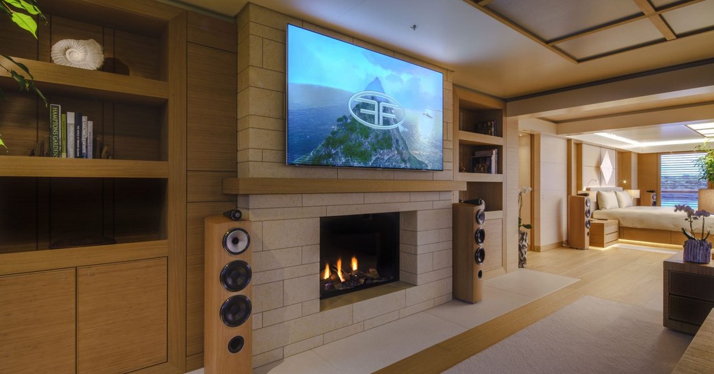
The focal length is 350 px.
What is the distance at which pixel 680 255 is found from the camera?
343 cm

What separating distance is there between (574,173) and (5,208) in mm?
8612

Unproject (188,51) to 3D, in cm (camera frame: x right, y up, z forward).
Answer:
(-114, 92, 238)

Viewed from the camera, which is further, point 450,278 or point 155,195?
point 450,278

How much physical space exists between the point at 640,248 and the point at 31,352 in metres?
8.77

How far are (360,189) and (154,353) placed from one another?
180cm

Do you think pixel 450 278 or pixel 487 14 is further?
pixel 450 278

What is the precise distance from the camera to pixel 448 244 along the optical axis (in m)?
3.75

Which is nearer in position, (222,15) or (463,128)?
(222,15)

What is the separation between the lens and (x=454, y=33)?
2.88 metres

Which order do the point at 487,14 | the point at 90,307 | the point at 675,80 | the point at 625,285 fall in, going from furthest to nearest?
the point at 625,285
the point at 675,80
the point at 487,14
the point at 90,307

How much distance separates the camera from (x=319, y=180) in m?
2.63

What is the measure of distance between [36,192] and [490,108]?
4779mm

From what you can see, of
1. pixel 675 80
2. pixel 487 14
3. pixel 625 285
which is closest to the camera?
pixel 487 14

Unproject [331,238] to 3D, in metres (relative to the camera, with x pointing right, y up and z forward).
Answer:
(-0.23, -0.47, 3.21)

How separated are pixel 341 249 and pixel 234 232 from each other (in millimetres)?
1362

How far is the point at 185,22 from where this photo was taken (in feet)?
7.74

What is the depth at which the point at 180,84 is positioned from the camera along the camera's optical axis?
7.67 ft

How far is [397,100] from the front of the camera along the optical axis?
322 centimetres

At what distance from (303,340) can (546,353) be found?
1.81m

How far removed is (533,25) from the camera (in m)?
2.72

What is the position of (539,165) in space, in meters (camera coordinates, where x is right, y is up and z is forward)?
(3.30, 0.38, 6.34)

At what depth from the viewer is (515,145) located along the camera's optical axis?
507 centimetres
